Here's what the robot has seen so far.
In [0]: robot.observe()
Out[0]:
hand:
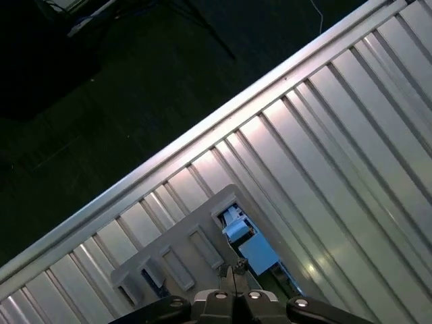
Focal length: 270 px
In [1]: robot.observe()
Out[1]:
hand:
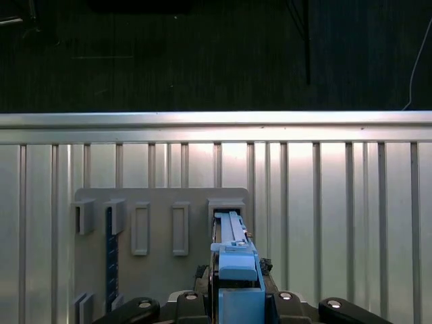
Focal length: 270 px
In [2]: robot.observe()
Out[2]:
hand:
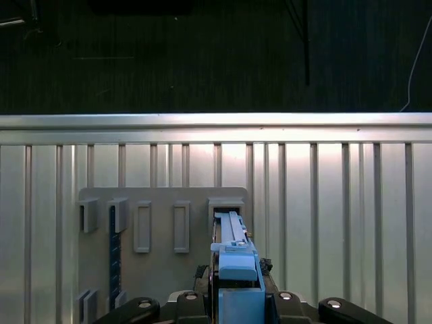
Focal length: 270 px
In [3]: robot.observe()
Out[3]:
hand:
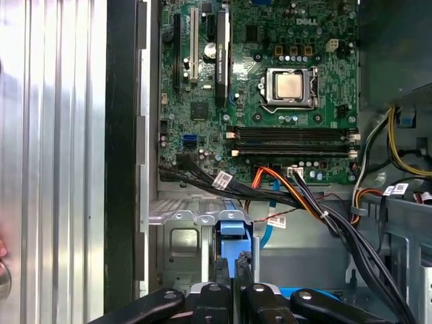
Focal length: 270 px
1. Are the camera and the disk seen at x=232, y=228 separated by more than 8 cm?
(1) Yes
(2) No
1
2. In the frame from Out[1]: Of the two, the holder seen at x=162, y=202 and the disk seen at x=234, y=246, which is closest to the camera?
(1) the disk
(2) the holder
1
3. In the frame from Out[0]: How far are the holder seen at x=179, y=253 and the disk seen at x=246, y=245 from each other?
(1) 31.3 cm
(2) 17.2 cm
2
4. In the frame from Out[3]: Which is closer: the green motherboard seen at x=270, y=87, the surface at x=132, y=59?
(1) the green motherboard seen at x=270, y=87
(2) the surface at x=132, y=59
2
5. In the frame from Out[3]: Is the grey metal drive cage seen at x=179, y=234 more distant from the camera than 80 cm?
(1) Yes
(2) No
2
